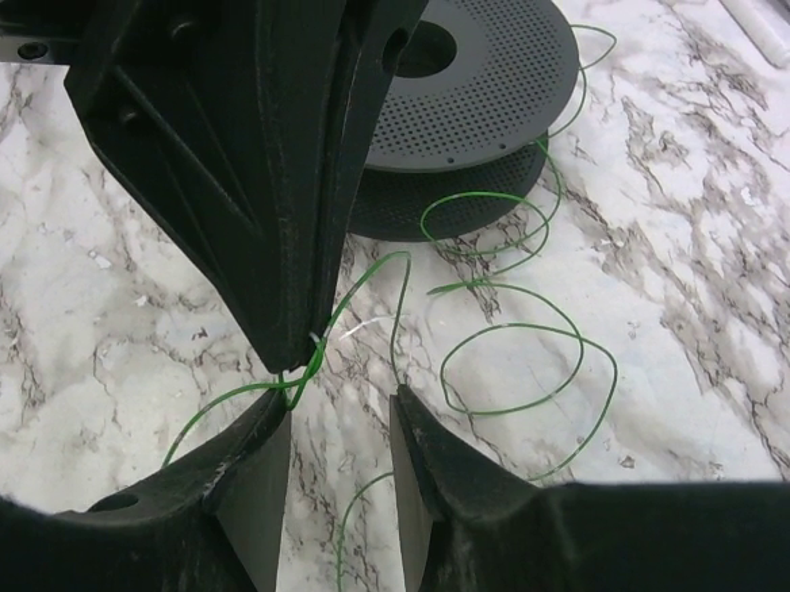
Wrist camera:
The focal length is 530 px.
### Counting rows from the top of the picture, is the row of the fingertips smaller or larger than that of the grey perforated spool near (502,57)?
The row number is larger for the fingertips.

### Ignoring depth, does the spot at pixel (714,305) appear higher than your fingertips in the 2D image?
Yes.

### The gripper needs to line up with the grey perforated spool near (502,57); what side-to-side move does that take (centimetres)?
From here, 9.1 centimeters to the right.

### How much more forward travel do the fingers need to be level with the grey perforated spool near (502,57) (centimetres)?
Roughly 24.5 centimeters.

